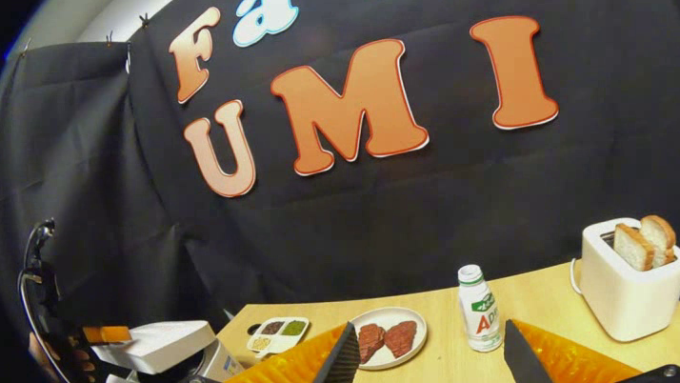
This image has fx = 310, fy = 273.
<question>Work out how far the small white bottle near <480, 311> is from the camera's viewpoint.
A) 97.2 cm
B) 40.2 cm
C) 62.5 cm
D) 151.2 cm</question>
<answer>B)</answer>
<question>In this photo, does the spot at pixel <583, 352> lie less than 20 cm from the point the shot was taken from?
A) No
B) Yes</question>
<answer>B)</answer>
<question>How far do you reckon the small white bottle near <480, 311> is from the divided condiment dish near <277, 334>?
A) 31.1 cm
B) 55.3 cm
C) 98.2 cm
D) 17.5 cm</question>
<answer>B)</answer>
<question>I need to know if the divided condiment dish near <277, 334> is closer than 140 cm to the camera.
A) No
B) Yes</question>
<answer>B)</answer>
